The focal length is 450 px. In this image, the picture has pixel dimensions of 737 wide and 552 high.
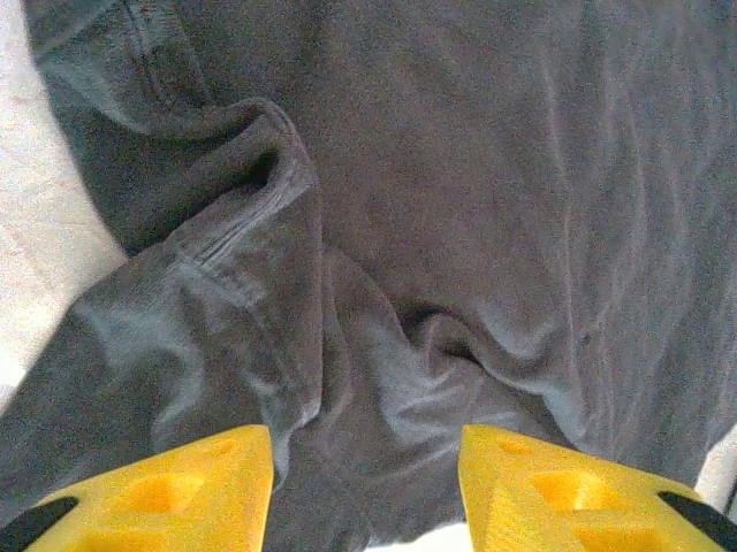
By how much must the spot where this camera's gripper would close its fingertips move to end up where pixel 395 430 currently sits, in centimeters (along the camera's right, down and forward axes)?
(1.7, 4.6, 14.7)

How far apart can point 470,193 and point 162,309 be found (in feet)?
0.493

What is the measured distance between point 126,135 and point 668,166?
0.317 meters

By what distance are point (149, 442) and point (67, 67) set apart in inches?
5.34

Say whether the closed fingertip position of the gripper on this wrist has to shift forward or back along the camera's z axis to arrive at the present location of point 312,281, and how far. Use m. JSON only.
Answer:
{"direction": "forward", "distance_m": 0.067}

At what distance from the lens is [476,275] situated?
239 mm

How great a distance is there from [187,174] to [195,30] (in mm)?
50

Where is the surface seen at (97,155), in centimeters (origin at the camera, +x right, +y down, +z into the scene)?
(-8.4, -3.9, 14.2)

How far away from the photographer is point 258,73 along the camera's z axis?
6.35 inches

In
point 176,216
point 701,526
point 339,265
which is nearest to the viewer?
point 701,526

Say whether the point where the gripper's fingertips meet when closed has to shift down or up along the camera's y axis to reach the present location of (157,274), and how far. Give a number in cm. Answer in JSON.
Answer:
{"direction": "up", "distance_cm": 3.6}

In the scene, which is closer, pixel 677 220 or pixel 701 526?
pixel 701 526

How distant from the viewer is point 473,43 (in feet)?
0.654

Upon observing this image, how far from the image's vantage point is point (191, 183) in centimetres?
14.0

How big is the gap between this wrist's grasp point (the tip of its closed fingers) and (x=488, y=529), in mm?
29

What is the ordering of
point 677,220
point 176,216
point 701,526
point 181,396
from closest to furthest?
point 701,526
point 176,216
point 181,396
point 677,220

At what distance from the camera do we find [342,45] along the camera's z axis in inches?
6.79

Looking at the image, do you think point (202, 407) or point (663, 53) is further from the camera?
point (663, 53)

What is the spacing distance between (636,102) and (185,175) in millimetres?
257

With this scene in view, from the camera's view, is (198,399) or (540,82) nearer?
(198,399)

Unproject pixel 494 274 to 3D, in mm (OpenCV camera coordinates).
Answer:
(72, -2, 245)

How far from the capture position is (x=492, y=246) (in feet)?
0.784

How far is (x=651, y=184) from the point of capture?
0.291 m

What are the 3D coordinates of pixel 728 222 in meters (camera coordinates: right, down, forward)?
(0.289, -0.043, 0.353)

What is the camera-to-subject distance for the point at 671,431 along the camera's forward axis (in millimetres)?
412

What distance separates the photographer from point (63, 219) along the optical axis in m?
0.146

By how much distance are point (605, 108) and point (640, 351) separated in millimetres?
195
